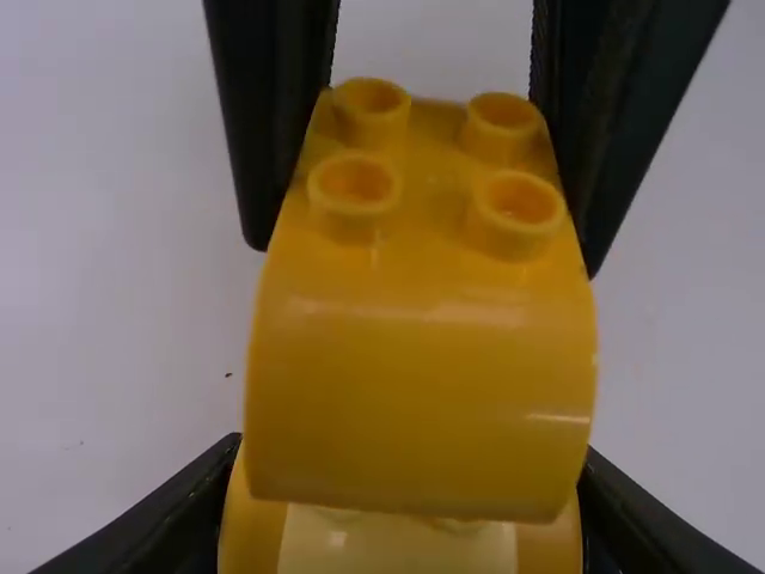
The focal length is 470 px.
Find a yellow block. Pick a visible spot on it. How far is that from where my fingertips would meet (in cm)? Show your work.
Where the fingertips would meet: at (395, 460), depth: about 9.5 cm
Yellow block: at (421, 370), depth: about 4.4 cm
Forward = object depth - fingertip depth = 4.4 - 9.5 = -5.1 cm
Right of the fingertips: about 0.2 cm
Down from the fingertips: about -2.7 cm
Distance = sqrt(forward^2 + right^2 + down^2) = sqrt((-5.1)^2 + 0.2^2 + (-2.7)^2) = 5.8 cm
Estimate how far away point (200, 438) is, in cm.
10.8
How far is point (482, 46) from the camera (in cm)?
18.7
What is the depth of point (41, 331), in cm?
12.2
